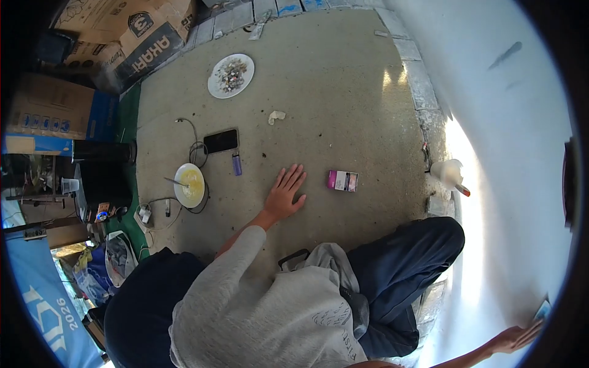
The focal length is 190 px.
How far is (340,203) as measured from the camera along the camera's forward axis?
0.565 meters

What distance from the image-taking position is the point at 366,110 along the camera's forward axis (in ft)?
1.749

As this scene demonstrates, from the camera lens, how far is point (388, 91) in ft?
1.679

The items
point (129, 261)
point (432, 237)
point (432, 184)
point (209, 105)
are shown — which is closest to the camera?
point (432, 237)

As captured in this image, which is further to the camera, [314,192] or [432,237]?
[314,192]

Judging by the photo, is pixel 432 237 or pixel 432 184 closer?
pixel 432 237

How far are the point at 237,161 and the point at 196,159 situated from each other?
18.1cm

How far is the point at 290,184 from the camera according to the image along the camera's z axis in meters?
0.578

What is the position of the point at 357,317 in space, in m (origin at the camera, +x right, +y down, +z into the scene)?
(0.170, 0.332, 0.366)

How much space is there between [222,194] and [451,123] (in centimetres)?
84.6

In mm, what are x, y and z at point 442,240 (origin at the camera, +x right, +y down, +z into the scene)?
(357, 130, 320)

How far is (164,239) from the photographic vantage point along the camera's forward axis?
0.716 m

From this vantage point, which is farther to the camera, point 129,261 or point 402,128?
point 129,261

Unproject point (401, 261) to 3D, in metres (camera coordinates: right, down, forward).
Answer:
(0.268, 0.184, 0.369)

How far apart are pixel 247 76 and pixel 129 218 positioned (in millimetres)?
1029

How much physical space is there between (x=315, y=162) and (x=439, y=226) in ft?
1.317

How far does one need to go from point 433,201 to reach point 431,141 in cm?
19.9

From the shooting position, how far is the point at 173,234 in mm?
705

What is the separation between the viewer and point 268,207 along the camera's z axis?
1.867ft

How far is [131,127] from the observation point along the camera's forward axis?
74.6 cm

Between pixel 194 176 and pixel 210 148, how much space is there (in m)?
1.415

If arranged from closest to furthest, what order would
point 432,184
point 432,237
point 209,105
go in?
1. point 432,237
2. point 432,184
3. point 209,105

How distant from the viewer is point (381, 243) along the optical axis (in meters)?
0.420
